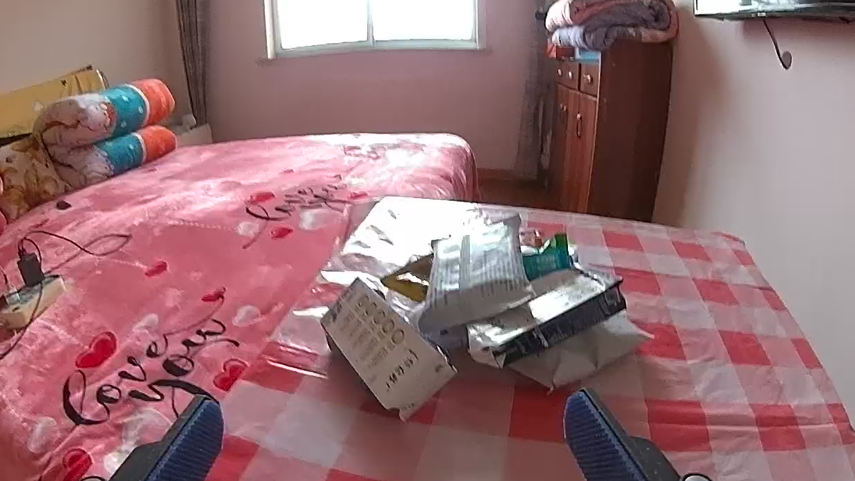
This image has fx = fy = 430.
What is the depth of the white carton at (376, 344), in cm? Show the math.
Physical size ~ 5.7 cm
Endpoints: (352, 367), (405, 317)
Size in the image = sqrt((405 - 352)**2 + (367 - 317)**2) = 73 px
Distance from the camera = focal length * physical size / size in the image = 430 * 5.7 / 73 = 33.6 cm
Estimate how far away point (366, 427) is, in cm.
30.3
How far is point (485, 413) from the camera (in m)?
0.308
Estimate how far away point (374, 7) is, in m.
2.392
